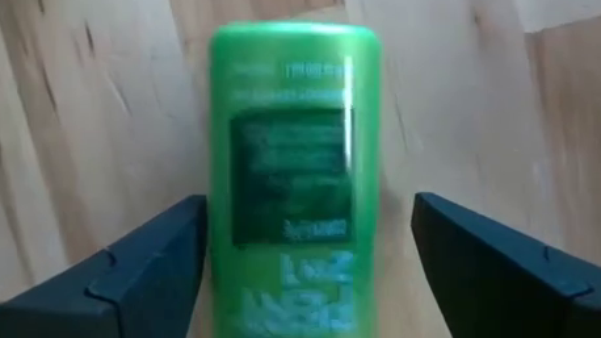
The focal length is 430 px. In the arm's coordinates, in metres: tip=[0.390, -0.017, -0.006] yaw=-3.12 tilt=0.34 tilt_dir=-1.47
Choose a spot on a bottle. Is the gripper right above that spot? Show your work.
Bottle: pixel (293, 188)
Spot straight below the gripper: (318, 206)
Offset right in the image ≈ -0.006 m
Offset up in the image ≈ 0.008 m
Image right, in the arm's axes = (cos(yaw), sin(yaw)) = (cos(-3.12), sin(-3.12)) = (-1.000, -0.022)
Image up, in the arm's axes = (-sin(yaw), cos(yaw)) = (0.022, -1.000)
Move = offset right × image right + offset up × image up = -0.006 × (-1.000, -0.022) + 0.008 × (0.022, -1.000) = (0.006, -0.008) m
Target = tip + move = (0.390, -0.017) + (0.006, -0.008) = (0.396, -0.025) m
Length of the move = √(0.006² + (-0.008)²) = 0.010 m
Lined up (within 0.02 m)? 0.010 < 0.02, so yes
